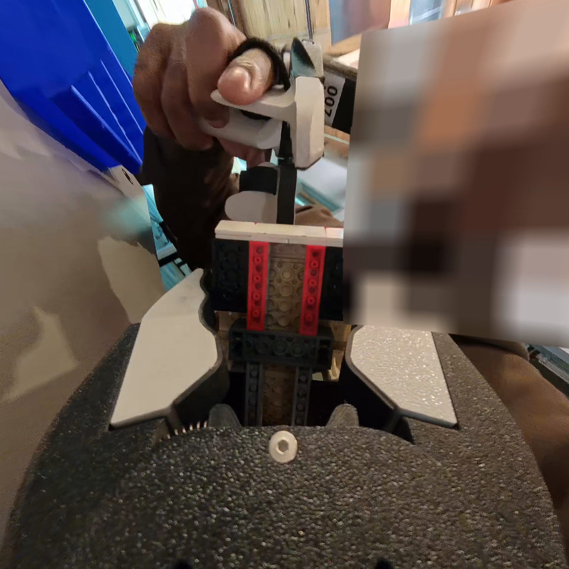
Prompt: what is distance between the point at 203,506 and the point at 166,266
(in cm)
Response: 344.5 cm

Prompt: I want to know how far the point at 186,479 is from the point at 513,418. (in cm)
Response: 32.5 cm

Prompt: What distance separates the point at 186,479 from the camera in cm?
Response: 4.5 cm

Prompt: Depth estimate for the point at 249,309, please. (in cm)
Response: 10.8 cm

Prompt: The point at 249,309 from the point at 138,566, distance in cm?
Response: 7.9 cm

Prompt: How far does the camera sit from the point at 166,266 in cm?
Response: 311.9 cm

Prompt: How far away does the point at 25,26 sit from the point where this was shot in cm?
Response: 21.9 cm

Prompt: How far does the camera sit from the point at 513,418 in cm?
Response: 23.6 cm

